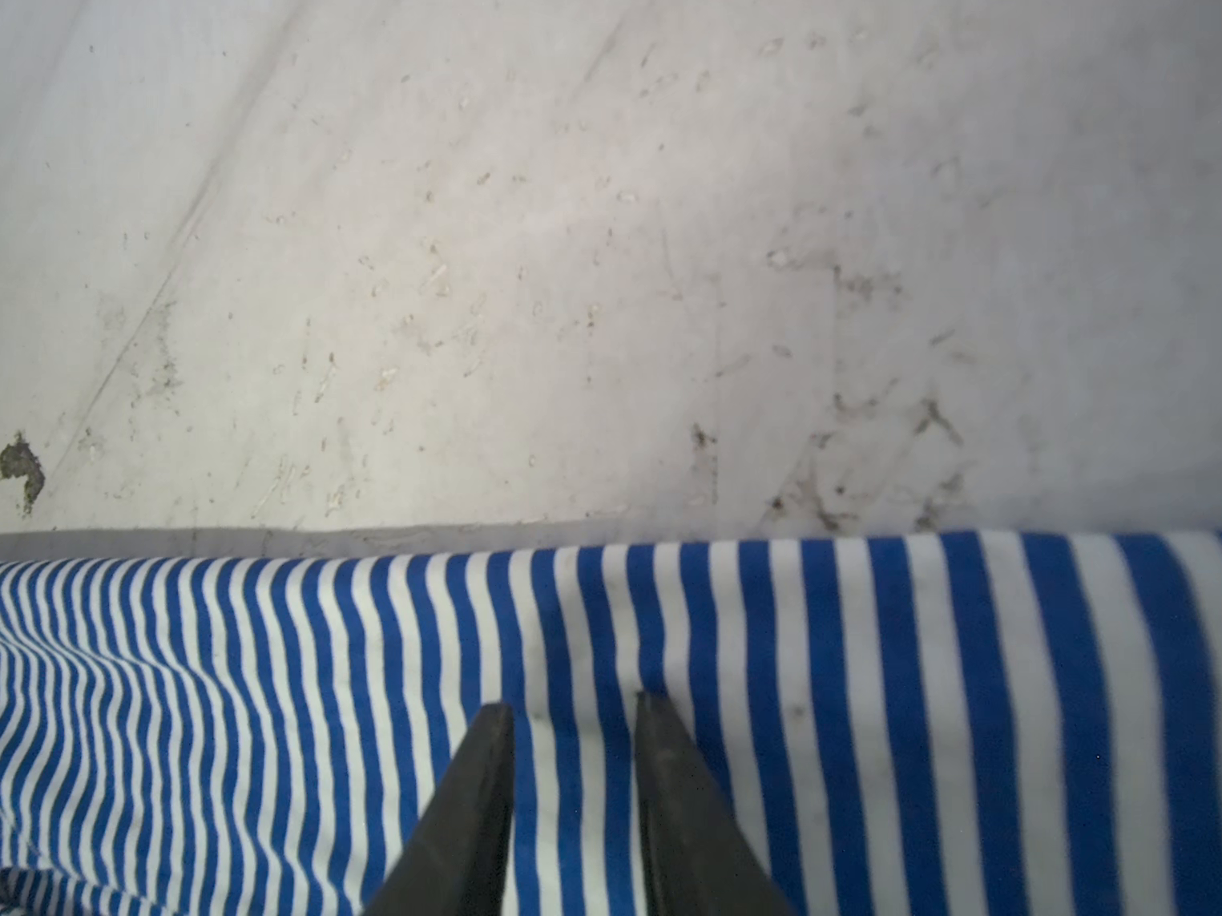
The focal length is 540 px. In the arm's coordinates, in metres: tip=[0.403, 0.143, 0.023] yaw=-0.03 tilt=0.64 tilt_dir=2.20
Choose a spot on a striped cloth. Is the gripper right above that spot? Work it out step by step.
Striped cloth: pixel (994, 724)
Where the gripper would land: (579, 711)
Gap right in the image ≈ 0.062 m
Gap up in the image ≈ 0.010 m (measured in the arm's xy plane; from this camera angle, the point appears below the landing spot)
Image right, in the arm's axes = (cos(yaw), sin(yaw)) = (cos(-0.03), sin(-0.03)) = (1.000, -0.030)
Image up, in the arm's axes = (-sin(yaw), cos(yaw)) = (0.030, 1.000)
Move = gap right × image right + gap up × image up = 0.062 × (1.000, -0.030) + 0.010 × (0.030, 1.000) = (0.062, 0.008) m
Goal = tip + move = (0.403, 0.143) + (0.062, 0.008) = (0.465, 0.151) m
Length of the move = √(0.062² + 0.008²) = 0.063 m
Lined up (within 0.02 m)? 0.063 ≥ 0.02, so no
